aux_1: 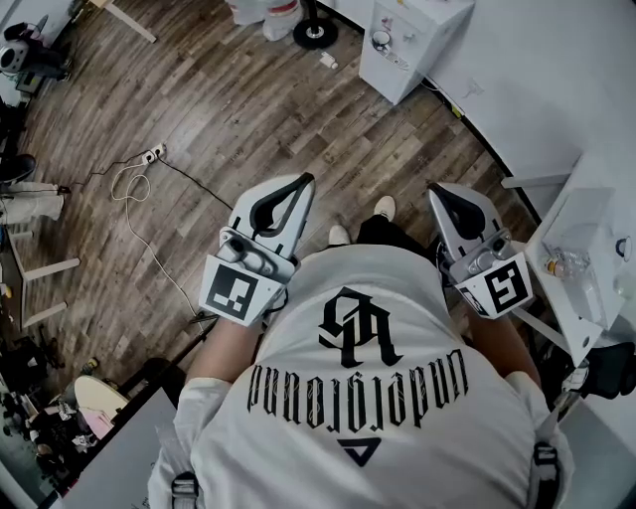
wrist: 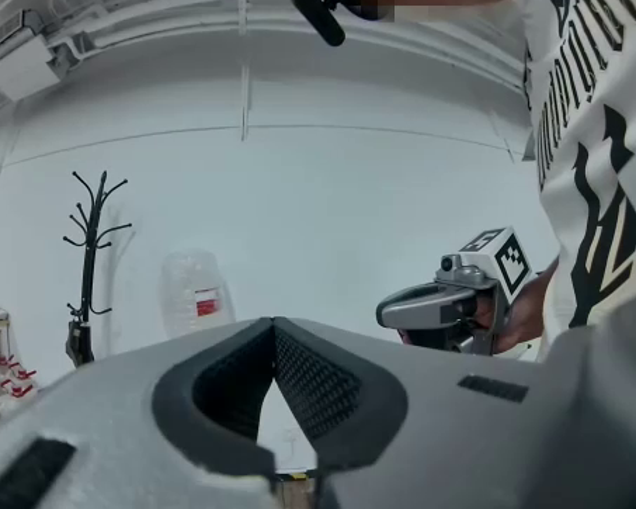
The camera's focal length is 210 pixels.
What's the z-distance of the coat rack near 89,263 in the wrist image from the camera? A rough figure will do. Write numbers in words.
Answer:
Sixty-five centimetres
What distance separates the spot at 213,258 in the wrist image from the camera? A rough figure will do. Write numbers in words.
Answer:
Eighty-eight centimetres
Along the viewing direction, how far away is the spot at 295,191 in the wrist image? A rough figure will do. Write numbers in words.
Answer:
One hundred fourteen centimetres
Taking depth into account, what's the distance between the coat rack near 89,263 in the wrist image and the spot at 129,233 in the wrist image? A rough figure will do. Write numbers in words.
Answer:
Thirty-one centimetres
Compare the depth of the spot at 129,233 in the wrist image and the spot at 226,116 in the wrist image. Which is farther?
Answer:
The spot at 226,116 in the wrist image
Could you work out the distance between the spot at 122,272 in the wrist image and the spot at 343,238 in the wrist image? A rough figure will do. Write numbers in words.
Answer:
One hundred twenty-five centimetres
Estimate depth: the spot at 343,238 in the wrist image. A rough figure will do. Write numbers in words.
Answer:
One hundred sixteen centimetres
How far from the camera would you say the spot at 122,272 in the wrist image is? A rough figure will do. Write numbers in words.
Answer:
Eighty-eight centimetres
